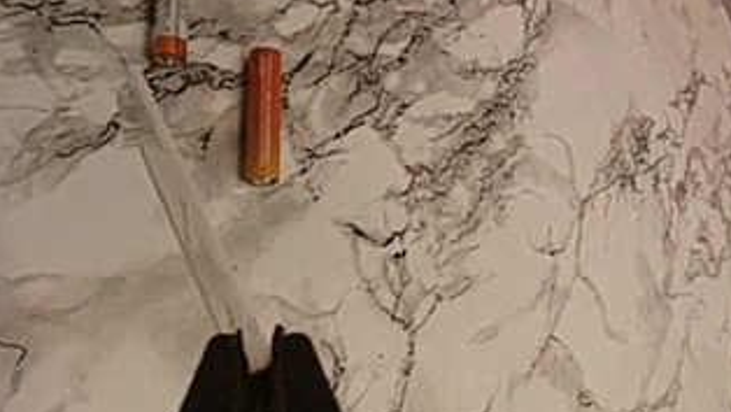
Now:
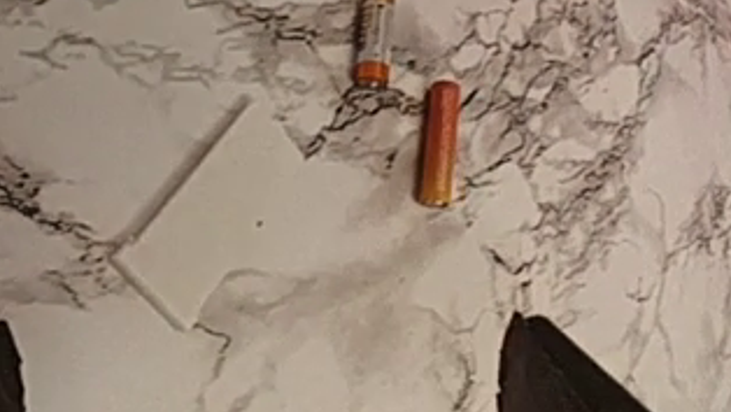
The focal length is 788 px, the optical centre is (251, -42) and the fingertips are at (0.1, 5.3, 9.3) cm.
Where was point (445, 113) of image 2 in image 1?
[263, 82]
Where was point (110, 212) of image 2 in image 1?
out of view
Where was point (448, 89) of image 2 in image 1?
[264, 56]
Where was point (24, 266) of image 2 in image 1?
out of view
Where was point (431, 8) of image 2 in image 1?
out of view
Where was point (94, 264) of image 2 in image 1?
out of view
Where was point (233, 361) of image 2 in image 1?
[34, 373]
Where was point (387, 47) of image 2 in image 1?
[181, 19]
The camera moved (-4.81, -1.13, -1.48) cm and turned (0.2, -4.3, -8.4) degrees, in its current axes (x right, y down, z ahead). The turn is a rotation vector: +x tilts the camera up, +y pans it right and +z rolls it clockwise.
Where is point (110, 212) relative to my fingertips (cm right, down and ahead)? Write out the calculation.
Match in image 1: out of view, so can't triangulate
Estimated depth: about 17.6 cm
Right of the camera: about -3.3 cm
Down from the camera: about 6.0 cm
From the fingertips = (right, down, depth) - fingertips = (-3.3, 6.0, 17.6) - (0.1, 5.3, 9.3) = (-3.4, 0.7, 8.3) cm
Is that point where the fingertips would close? no
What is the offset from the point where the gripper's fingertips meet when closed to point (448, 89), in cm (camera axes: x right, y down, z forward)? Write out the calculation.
Match in image 1: (264, 56)
Lens distortion: small
With the camera's turn undone = (264, 56) rotated by (-0.2, 4.3, 8.4) degrees = (308, 64)
Disparity in x = 308 - 448 = -140 px
Pixels from centre = 308 - 251 = 57 px
Depth = (focal length * move right - pixels from centre * move ahead) / disparity = (788 * (-4.81) - 57 * (-1.48)) / (-140) = (-3790.28 - (-84.36)) / (-140) = -3705.92 / (-140) = 26.5 cm
Right of the camera: about 6.8 cm
Down from the camera: about 4.6 cm
From the fingertips = (right, down, depth) - fingertips = (6.8, 4.6, 26.5) - (0.1, 5.3, 9.3) = (6.7, -0.7, 17.2) cm
Is that point where the fingertips would close? no
